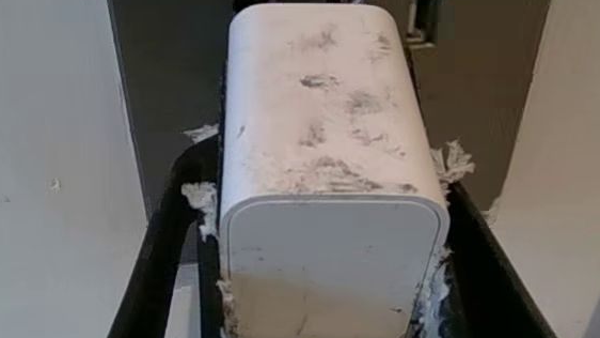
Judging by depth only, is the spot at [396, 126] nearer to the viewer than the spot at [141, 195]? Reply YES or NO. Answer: YES
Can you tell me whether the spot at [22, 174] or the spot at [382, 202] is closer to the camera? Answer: the spot at [382, 202]
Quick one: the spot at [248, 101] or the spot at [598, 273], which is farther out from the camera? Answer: the spot at [598, 273]
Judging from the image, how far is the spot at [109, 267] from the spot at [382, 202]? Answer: 104 mm
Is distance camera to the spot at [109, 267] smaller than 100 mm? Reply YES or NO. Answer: NO
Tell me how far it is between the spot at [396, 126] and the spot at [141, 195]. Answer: 80 mm
